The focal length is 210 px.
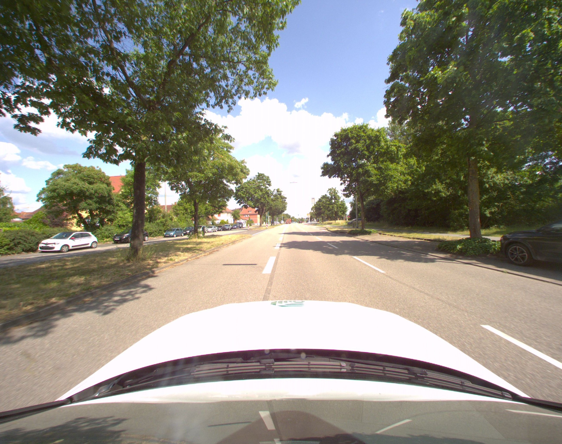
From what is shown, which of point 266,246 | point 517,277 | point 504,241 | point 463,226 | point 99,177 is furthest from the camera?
point 99,177

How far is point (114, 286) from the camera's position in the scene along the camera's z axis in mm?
5114

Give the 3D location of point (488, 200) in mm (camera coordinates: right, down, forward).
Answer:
(18339, -1777, 18944)

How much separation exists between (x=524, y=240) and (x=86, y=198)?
32.0 m

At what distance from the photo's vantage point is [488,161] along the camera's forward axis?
8599 millimetres

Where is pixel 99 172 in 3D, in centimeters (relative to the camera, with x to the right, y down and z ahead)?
(-2177, -566, 2470)

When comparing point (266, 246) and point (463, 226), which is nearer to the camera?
point (266, 246)

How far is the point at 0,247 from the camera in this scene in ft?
47.6

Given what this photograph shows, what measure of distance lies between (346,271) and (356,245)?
24.7 ft

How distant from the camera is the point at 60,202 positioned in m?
22.5

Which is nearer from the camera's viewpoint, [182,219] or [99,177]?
[99,177]

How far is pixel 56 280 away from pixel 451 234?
72.4ft

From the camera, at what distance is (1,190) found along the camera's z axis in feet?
49.4

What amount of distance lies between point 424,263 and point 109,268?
421 inches

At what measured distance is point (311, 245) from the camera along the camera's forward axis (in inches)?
548

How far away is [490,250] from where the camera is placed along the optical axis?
8.23 meters

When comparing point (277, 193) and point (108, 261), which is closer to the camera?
point (108, 261)

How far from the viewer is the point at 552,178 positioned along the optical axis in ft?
64.3

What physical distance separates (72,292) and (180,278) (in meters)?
2.23

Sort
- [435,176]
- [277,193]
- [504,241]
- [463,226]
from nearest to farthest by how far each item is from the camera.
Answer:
1. [504,241]
2. [463,226]
3. [435,176]
4. [277,193]

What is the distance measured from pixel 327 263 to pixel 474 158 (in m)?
7.38

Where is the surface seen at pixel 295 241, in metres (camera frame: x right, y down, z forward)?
(0.87, 1.66, 16.89)

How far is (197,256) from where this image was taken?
9.59 m
